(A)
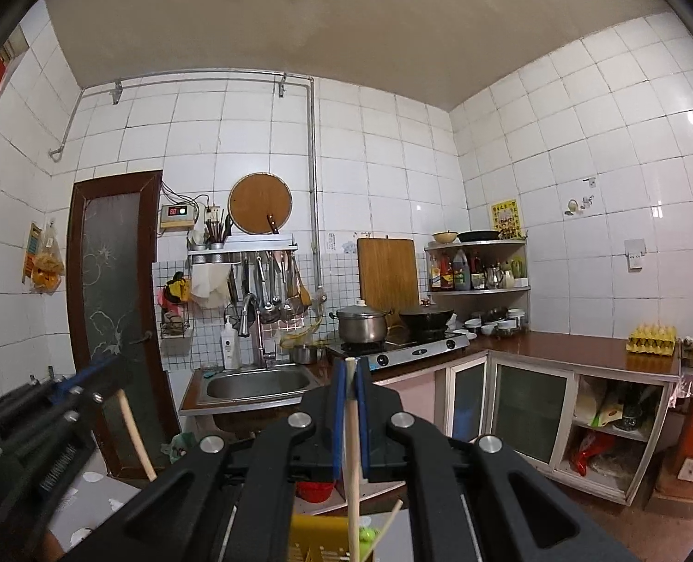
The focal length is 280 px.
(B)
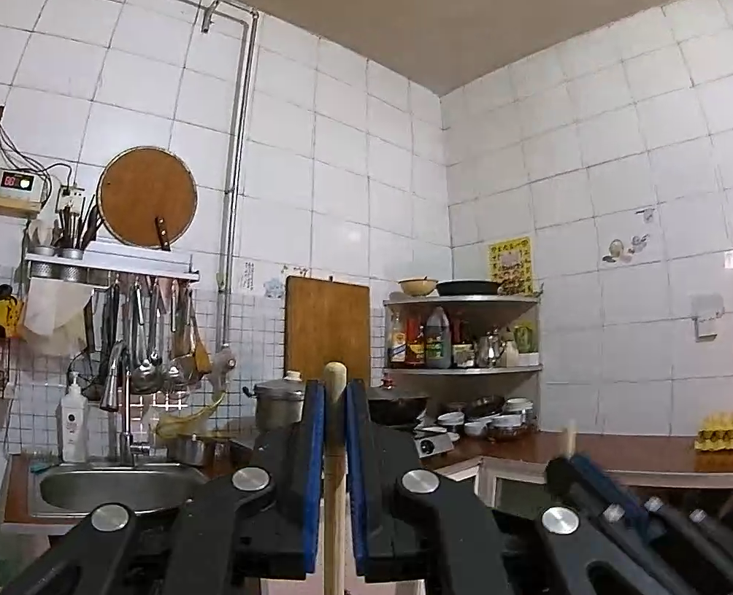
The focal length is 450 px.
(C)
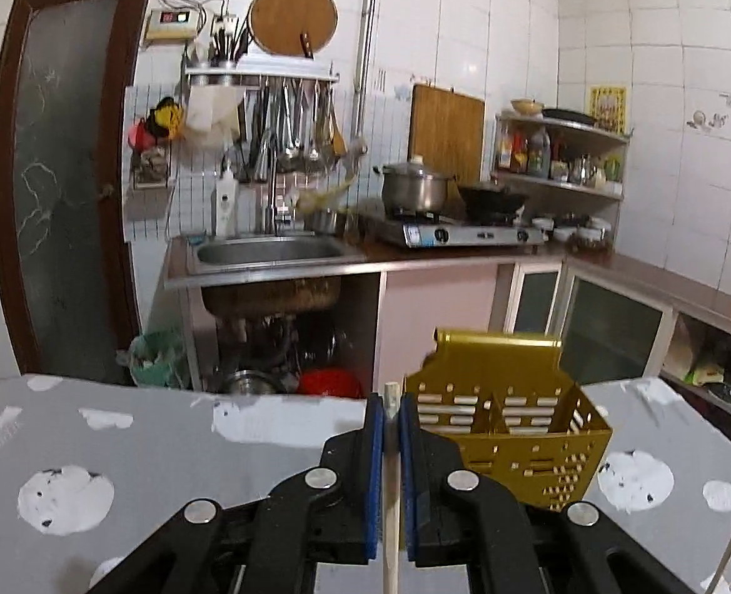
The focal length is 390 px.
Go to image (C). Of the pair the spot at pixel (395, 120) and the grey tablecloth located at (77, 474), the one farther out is the spot at pixel (395, 120).
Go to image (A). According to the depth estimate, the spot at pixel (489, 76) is 1.60 metres from the camera.
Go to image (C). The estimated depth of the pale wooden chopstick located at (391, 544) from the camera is 0.10 metres.
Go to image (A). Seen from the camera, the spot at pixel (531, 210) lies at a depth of 1.63 metres.
